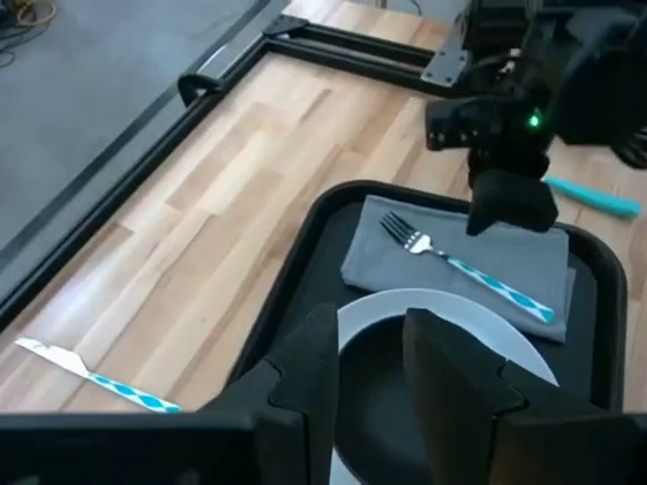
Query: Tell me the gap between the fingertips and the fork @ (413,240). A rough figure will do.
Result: 410 mm
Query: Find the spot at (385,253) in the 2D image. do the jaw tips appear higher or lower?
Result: lower
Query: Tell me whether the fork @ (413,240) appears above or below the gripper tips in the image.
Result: above
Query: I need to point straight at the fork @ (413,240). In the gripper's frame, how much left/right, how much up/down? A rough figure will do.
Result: right 83 mm; down 112 mm
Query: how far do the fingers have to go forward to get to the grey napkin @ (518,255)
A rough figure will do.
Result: 356 mm
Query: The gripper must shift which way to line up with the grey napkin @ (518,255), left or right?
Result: right
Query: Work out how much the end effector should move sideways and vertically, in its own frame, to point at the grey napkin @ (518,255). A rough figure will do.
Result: right 196 mm; down 119 mm
